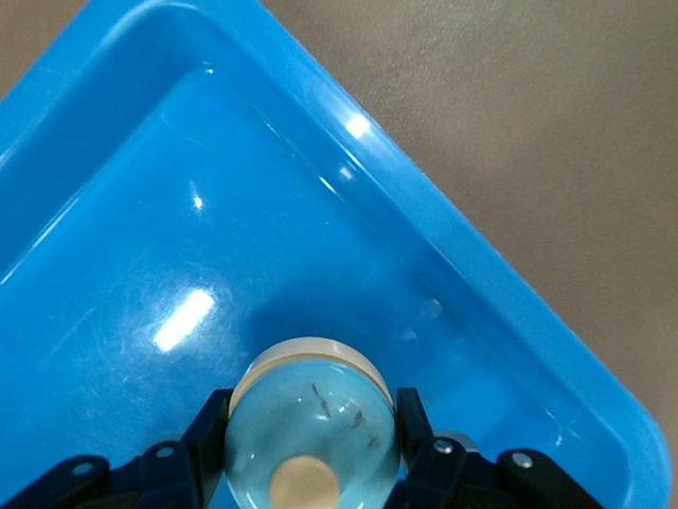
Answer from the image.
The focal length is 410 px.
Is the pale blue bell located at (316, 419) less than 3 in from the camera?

no

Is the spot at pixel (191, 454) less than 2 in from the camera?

no

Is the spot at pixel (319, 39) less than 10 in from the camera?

yes

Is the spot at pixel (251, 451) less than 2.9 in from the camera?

no

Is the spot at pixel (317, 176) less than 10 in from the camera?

yes

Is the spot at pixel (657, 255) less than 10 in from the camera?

yes

